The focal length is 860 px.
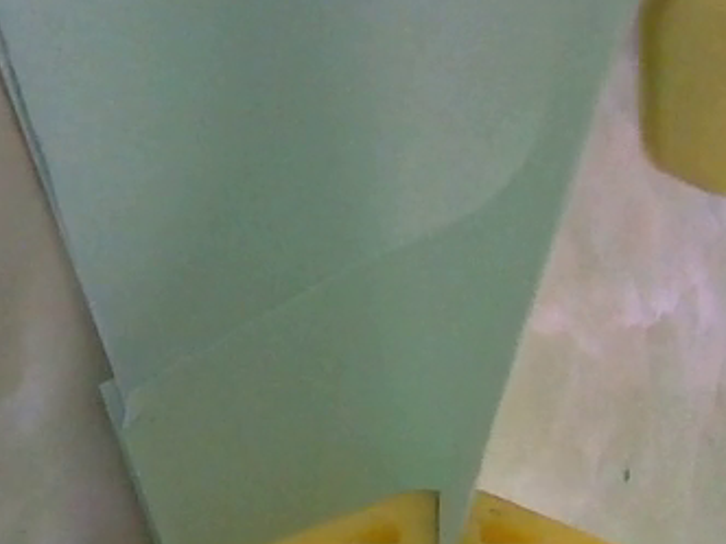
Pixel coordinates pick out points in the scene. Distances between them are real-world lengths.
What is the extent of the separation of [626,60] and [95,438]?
11.4cm

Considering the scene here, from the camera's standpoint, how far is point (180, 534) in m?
0.09

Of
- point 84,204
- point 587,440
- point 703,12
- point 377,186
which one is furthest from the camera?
point 587,440

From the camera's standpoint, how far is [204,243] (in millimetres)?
87

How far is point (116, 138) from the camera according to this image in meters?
0.08

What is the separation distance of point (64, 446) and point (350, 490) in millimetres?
33

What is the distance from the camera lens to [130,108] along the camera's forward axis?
0.265 feet

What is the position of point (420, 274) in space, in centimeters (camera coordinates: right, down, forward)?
(0.7, 0.0, 10.6)

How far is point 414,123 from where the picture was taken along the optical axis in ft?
0.35

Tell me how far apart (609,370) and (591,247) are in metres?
0.02

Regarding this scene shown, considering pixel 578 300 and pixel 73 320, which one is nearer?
pixel 73 320

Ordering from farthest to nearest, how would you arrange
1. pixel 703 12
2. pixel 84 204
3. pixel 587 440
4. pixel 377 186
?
pixel 587 440, pixel 377 186, pixel 84 204, pixel 703 12

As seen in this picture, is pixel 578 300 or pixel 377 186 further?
pixel 578 300

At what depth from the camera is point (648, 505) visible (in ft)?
0.49

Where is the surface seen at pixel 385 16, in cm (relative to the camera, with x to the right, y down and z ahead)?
(0.3, -3.1, 10.2)

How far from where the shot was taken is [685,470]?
160 mm

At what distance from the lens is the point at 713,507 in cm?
16.8

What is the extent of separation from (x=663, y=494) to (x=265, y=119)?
10.6cm

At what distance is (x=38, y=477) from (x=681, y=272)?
4.94 inches

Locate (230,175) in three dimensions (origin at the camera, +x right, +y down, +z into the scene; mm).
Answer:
(-13, -10, 88)

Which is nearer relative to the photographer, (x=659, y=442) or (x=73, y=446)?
(x=73, y=446)

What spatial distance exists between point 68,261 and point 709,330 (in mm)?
134

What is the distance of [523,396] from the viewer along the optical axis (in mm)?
125
